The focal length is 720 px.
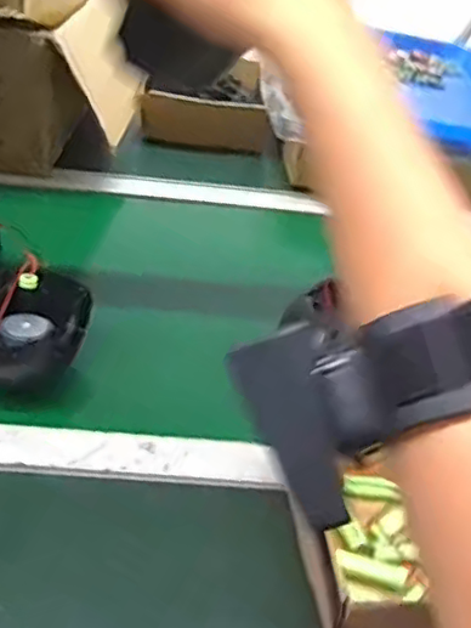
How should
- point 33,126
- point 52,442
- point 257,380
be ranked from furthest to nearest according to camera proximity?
point 33,126, point 52,442, point 257,380

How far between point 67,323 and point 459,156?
57.2 centimetres

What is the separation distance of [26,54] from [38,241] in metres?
0.23

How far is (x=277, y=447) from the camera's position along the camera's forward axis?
25.3 centimetres

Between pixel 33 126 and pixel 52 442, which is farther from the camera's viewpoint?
pixel 33 126

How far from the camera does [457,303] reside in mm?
219

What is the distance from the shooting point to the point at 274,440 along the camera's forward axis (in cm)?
25.4

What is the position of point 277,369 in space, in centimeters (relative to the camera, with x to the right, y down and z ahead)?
(1.4, 2.0, 25.1)

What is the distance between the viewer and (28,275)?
2.002 ft

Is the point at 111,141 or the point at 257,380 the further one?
the point at 111,141

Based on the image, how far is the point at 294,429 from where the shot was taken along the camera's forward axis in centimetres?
25.1

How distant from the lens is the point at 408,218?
240 mm

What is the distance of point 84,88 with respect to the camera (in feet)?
2.71

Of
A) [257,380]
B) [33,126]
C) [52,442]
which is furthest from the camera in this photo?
[33,126]

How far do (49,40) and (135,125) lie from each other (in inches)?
8.84

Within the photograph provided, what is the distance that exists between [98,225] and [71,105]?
0.15m

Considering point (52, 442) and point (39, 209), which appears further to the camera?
point (39, 209)

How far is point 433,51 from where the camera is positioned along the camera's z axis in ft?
3.70

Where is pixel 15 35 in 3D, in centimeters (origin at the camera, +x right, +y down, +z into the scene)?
(-24.3, -30.6, 79.1)

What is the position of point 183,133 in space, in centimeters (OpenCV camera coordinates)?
(-7.6, -26.2, 104.5)

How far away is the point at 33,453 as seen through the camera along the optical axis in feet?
1.77

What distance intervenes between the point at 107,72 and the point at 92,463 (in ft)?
1.70

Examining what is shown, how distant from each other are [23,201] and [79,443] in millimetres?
462
